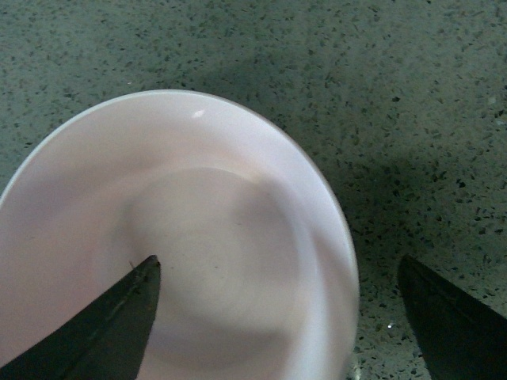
gripper tip distance to the bowl near [184, 177]: 6.3 centimeters.
